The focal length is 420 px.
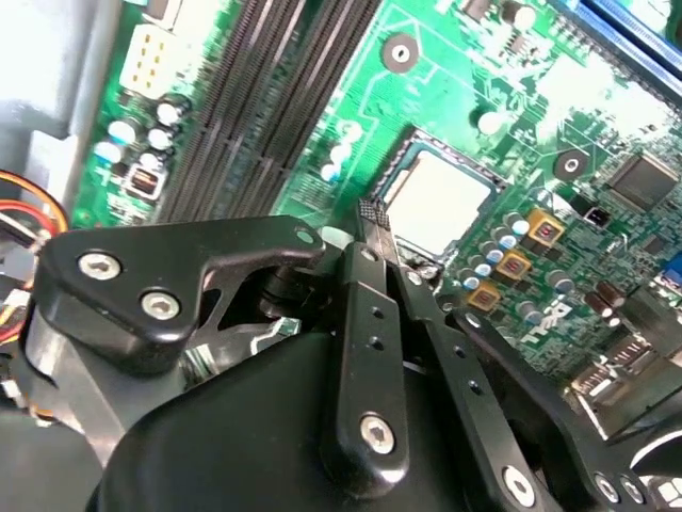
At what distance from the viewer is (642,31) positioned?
122 mm

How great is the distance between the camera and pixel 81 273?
0.218 feet

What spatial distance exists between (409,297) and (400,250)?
5.2 centimetres

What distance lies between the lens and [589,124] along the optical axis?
146 millimetres

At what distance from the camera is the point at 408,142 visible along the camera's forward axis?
14.6cm

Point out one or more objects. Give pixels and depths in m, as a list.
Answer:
- cpu (436, 201): 0.153 m
- green motherboard (448, 85): 0.140 m

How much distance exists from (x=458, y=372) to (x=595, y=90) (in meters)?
0.113

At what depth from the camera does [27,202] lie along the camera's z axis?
159 millimetres

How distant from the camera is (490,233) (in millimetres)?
167

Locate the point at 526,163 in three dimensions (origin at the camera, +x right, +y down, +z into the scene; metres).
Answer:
(0.068, -0.033, 0.153)

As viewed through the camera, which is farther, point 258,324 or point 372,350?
point 258,324

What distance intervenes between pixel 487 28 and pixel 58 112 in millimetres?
155

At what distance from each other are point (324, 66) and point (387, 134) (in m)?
0.032

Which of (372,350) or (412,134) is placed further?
(412,134)

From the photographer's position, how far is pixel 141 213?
162 millimetres

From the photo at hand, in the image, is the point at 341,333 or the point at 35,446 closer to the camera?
the point at 341,333

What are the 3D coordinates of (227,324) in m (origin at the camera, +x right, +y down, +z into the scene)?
(-0.028, 0.018, 0.104)

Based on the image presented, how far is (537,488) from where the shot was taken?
0.068 meters
